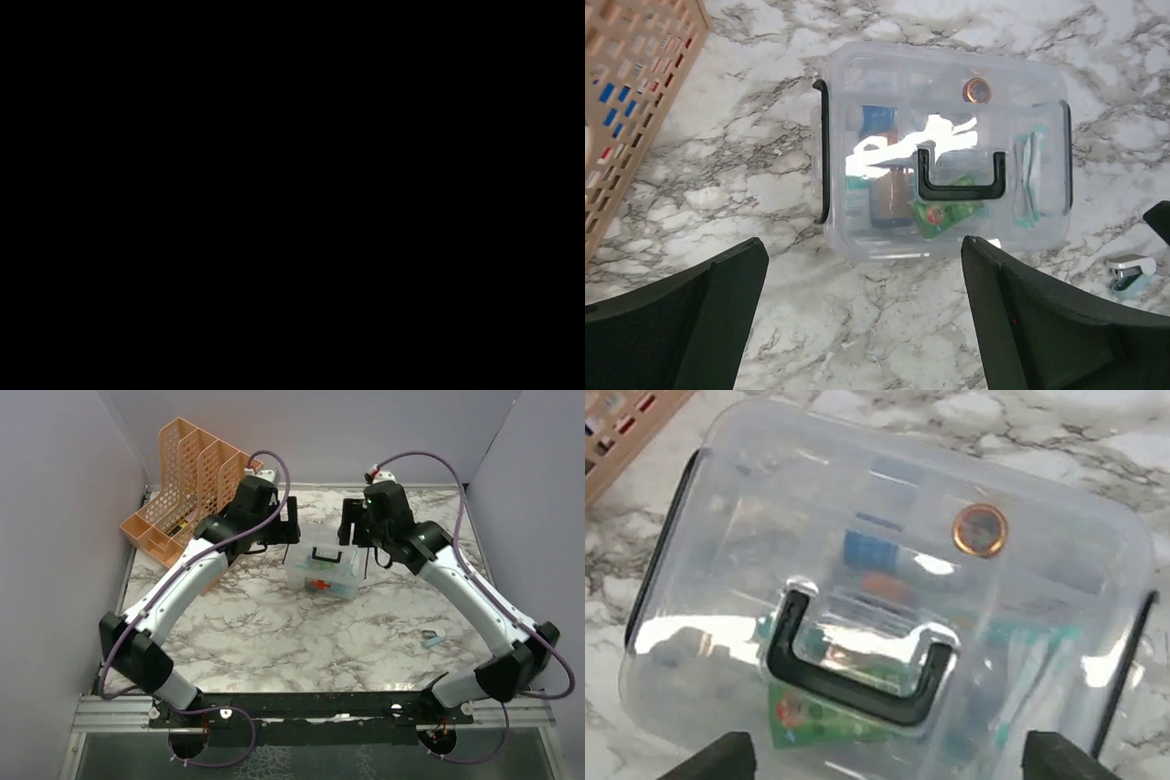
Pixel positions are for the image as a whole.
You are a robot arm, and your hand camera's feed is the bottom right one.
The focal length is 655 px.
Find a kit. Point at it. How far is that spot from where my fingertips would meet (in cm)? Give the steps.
Where the fingertips would meet: at (887, 744), depth ≈ 14.9 cm
Kit: at (882, 644), depth ≈ 28.6 cm
Ahead = object depth − fingertip depth = 28.6 − 14.9 = 13.7 cm
Right of the fingertips ≈ -0.9 cm
Down from the fingertips ≈ -2.6 cm
Distance = √(ahead² + right² + down²) = √(13.7² + (-0.9)² + (-2.6)²) = 14.0 cm
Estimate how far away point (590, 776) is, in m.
0.450
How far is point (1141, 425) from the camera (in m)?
0.405
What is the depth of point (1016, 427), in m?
0.418
